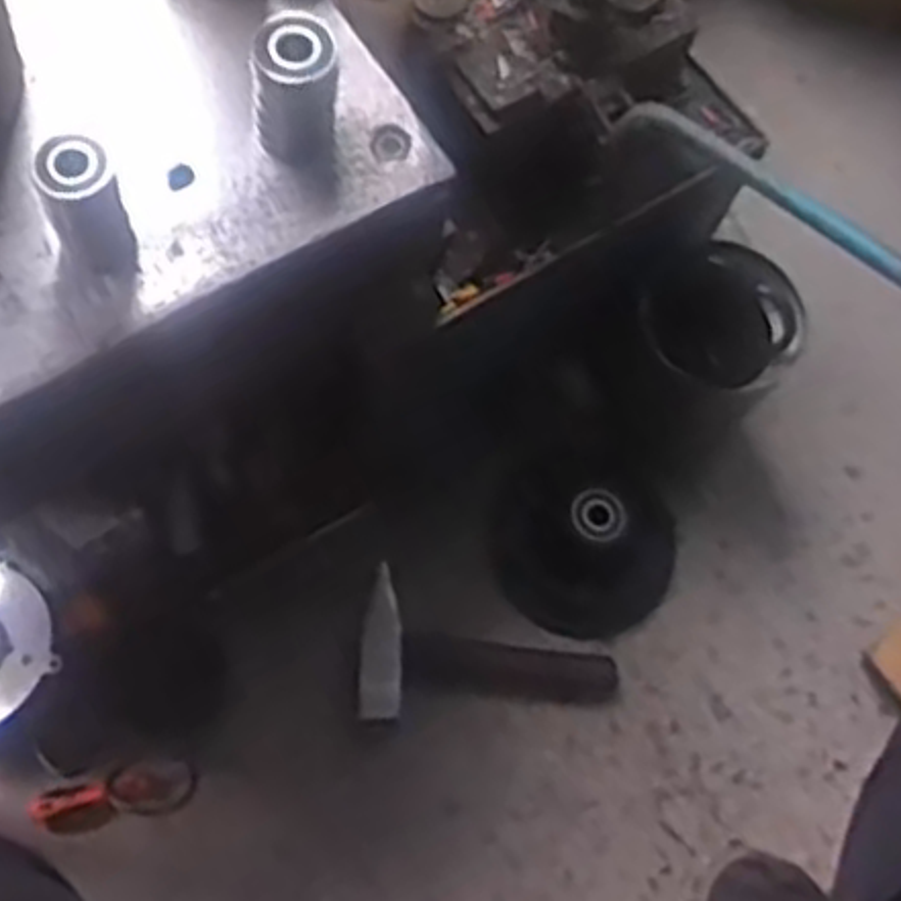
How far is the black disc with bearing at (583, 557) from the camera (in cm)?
98.9
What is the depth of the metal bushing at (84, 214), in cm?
57.8
